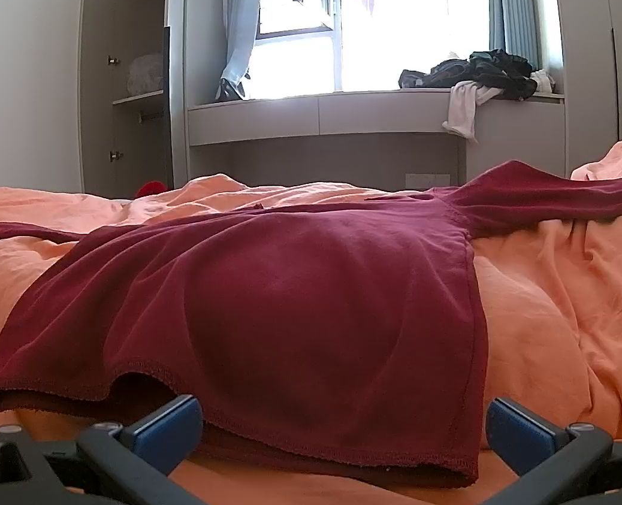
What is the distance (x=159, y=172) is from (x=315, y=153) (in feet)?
3.416

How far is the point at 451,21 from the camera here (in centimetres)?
245.0

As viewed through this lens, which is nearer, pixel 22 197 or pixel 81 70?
pixel 22 197

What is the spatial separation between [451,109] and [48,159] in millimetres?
1930

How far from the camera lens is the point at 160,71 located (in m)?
2.337

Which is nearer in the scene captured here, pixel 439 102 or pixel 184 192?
pixel 184 192

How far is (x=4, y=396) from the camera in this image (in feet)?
0.803

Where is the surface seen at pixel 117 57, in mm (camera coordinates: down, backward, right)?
(-1177, -2294, -1163)

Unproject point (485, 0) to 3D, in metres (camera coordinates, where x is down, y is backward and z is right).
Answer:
(-1.623, -2.327, 1.051)

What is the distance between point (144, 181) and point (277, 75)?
3.520 ft

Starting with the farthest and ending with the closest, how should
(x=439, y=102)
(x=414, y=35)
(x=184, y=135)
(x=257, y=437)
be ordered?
(x=414, y=35)
(x=184, y=135)
(x=439, y=102)
(x=257, y=437)

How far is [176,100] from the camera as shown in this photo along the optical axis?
2.063m

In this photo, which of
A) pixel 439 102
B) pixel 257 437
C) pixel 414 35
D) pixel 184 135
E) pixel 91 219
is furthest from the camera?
pixel 414 35

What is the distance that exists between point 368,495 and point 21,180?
2.177 metres

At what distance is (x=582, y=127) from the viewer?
1.703 m

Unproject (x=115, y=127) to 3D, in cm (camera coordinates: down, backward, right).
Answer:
(-74.7, -236.7, -114.7)

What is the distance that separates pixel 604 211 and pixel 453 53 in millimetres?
2250

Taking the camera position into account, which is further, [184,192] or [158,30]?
[158,30]

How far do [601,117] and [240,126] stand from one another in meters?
1.732

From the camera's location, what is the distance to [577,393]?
0.232m

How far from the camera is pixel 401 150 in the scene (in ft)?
7.982

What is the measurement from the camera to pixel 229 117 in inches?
84.39

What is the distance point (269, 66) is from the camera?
8.862 feet
